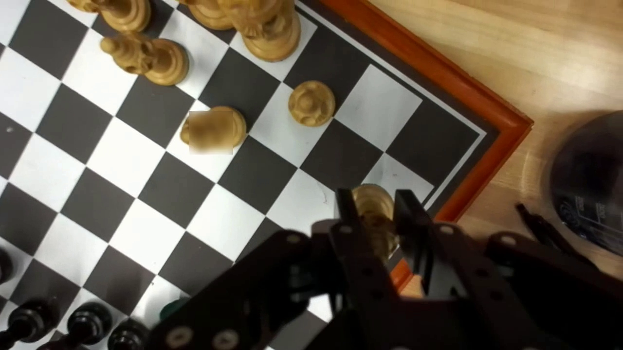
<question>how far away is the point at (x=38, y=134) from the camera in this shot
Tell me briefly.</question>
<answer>In this image, the depth of the point at (x=38, y=134) is roughly 23.5 cm.</answer>
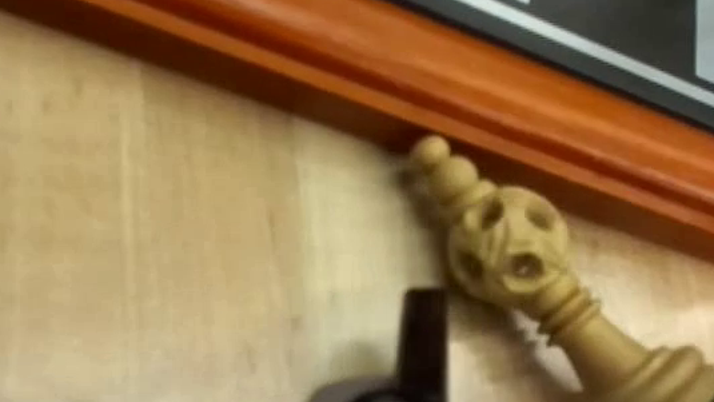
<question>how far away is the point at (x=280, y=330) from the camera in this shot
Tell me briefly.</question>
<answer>In this image, the depth of the point at (x=280, y=330) is roughly 16.8 cm.</answer>
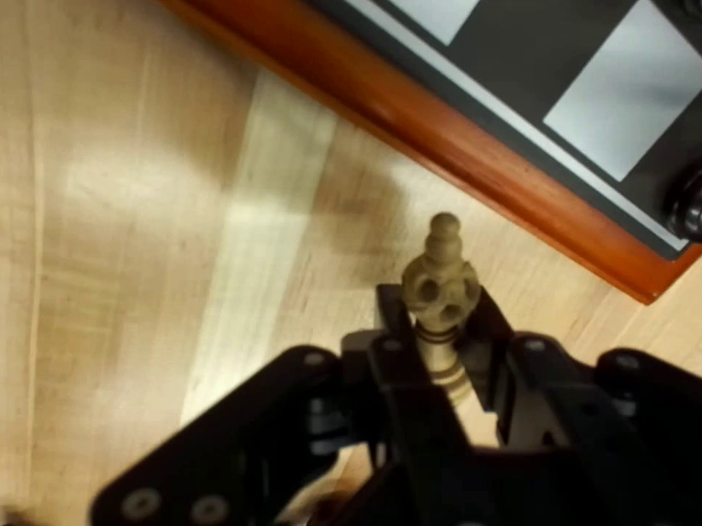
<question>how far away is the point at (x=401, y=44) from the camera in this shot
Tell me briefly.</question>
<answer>In this image, the depth of the point at (x=401, y=44) is roughly 13.5 cm.</answer>
